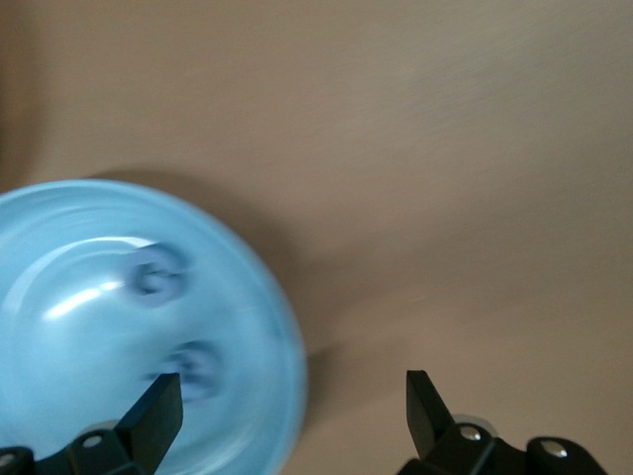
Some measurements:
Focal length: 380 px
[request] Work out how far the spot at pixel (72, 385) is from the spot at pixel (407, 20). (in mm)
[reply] 264 mm.
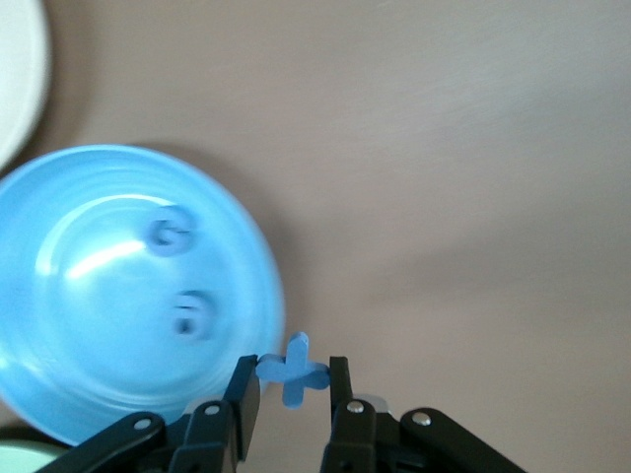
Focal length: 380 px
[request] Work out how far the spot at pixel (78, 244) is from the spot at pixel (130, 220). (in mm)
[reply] 40 mm.
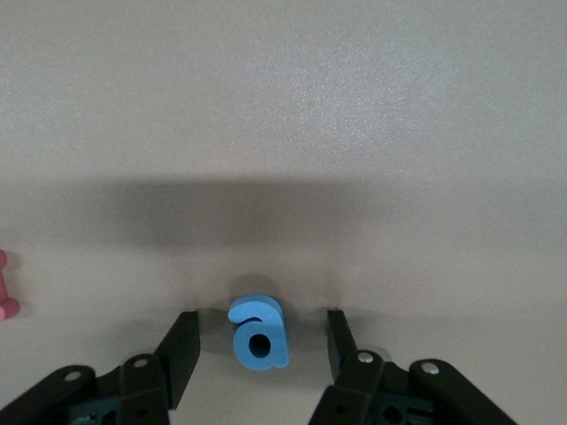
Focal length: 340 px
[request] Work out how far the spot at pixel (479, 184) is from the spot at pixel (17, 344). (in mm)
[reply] 217 mm.
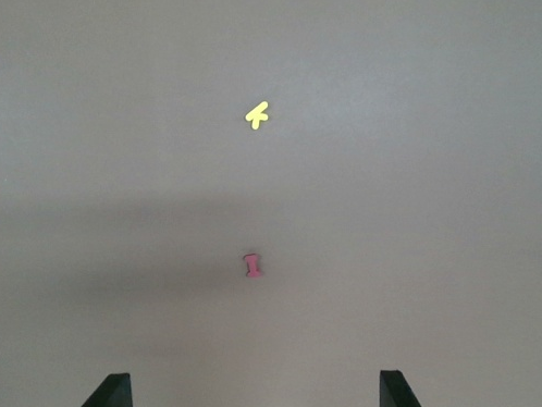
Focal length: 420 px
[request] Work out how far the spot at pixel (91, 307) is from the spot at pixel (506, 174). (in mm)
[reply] 607 mm.
